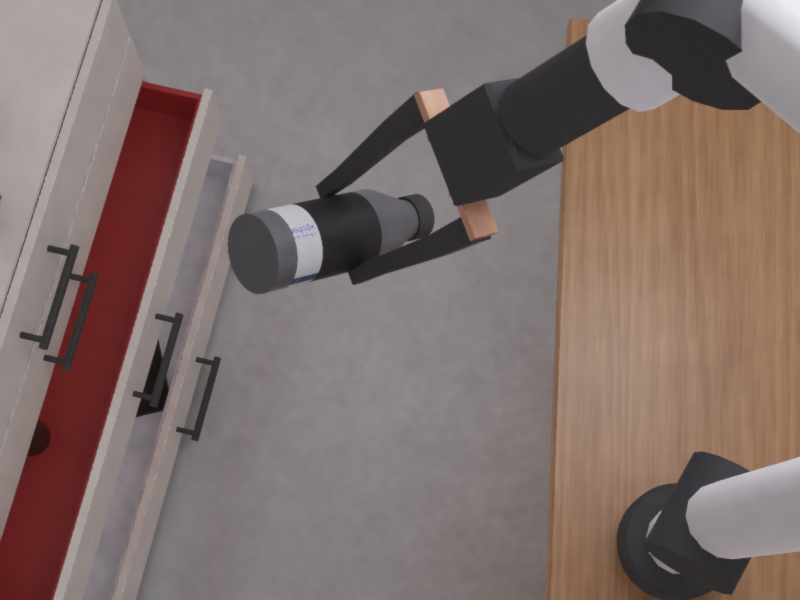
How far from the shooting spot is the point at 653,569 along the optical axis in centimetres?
116.8

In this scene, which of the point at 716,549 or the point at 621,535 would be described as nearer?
the point at 716,549

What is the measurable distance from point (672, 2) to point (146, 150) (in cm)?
146.2

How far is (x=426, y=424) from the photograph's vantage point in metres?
2.158

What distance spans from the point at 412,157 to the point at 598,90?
5.136ft

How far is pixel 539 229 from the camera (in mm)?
2241

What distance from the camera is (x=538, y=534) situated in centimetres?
211.5

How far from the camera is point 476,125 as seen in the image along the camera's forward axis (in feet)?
2.557

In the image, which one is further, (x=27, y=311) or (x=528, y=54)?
(x=528, y=54)

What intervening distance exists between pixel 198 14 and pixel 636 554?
1446 mm

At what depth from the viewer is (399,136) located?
0.845 meters

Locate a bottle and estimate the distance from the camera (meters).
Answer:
(322, 237), 0.872 meters

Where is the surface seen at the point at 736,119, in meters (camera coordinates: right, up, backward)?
(0.309, 0.166, -1.311)

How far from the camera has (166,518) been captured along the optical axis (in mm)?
2119

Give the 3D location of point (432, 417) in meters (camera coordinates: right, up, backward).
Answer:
(0.049, -0.178, -2.161)

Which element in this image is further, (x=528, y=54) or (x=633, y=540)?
(x=528, y=54)

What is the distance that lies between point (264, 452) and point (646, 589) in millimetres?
1052

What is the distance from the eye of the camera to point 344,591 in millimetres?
2092
